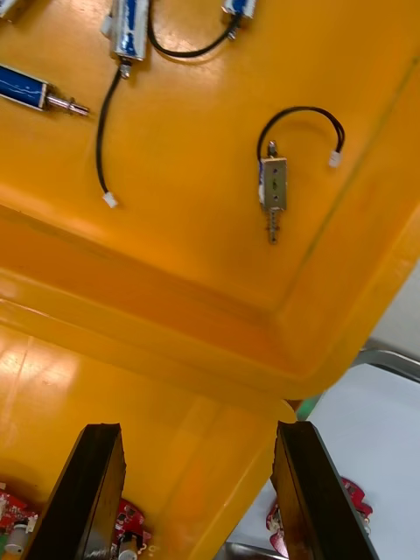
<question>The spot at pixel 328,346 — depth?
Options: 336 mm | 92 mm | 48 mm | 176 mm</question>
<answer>176 mm</answer>
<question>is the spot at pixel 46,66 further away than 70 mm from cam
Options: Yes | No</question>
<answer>Yes</answer>
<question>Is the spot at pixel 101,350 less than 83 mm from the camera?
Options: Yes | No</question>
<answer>No</answer>
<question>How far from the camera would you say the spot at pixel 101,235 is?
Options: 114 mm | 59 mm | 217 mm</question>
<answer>217 mm</answer>
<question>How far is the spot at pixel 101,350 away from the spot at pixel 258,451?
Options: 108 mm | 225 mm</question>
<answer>108 mm</answer>
